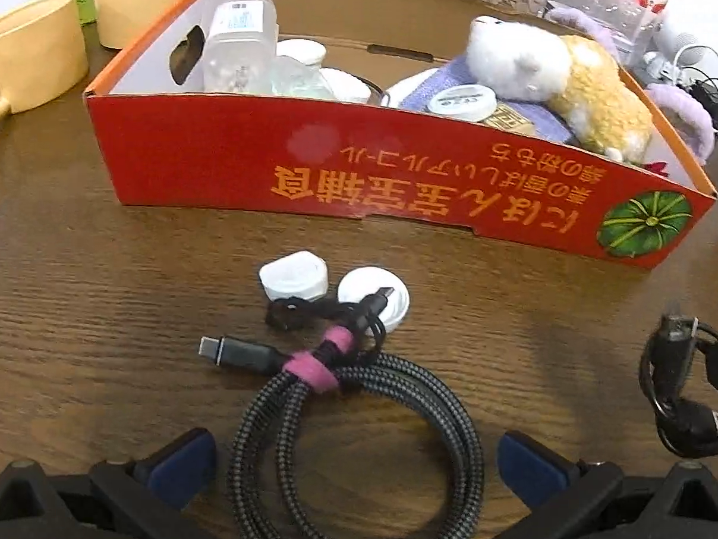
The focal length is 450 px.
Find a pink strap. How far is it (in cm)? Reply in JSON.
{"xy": [305, 367], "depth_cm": 15.6}
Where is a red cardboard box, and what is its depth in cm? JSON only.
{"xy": [173, 144], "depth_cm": 17.6}
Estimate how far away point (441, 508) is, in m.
0.155
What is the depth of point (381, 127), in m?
0.169
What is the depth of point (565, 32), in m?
0.302
